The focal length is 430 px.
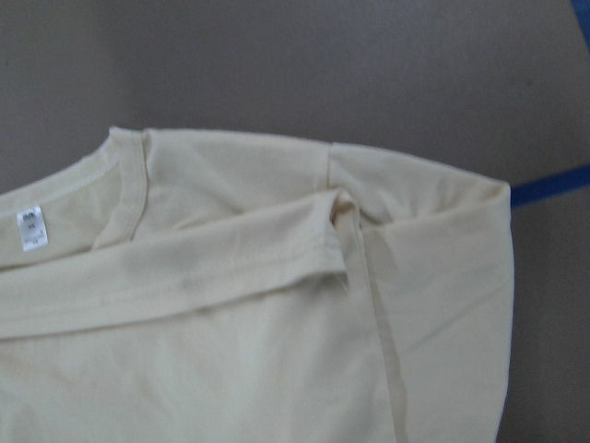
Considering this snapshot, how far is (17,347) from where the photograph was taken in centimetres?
27.9

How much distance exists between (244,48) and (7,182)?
0.604 ft

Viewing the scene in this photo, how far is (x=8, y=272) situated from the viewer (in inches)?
11.13

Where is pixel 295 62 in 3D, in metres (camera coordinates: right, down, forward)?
(0.000, -0.087, 0.236)

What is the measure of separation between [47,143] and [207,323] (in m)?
0.159

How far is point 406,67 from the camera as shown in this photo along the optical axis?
222mm

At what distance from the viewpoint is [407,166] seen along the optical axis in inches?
8.67

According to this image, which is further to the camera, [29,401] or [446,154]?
[29,401]

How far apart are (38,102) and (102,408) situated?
0.200 metres

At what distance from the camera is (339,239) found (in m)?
0.227

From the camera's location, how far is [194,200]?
0.817 feet

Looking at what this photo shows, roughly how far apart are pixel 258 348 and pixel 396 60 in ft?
0.567

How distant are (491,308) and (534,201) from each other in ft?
0.185

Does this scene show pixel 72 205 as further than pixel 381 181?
Yes

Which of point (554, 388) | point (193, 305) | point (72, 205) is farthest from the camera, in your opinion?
point (72, 205)

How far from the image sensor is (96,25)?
0.268m

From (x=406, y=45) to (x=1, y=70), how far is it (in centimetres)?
26.4

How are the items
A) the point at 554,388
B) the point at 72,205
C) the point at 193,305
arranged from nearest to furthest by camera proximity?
the point at 554,388 < the point at 193,305 < the point at 72,205

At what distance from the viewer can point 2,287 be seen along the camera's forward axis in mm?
284

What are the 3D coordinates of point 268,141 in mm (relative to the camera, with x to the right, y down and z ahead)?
(-15, -43, 235)

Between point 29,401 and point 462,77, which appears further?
point 29,401

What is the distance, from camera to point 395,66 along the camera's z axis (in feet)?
0.732

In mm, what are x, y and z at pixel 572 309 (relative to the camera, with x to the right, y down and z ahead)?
(133, 43, 205)
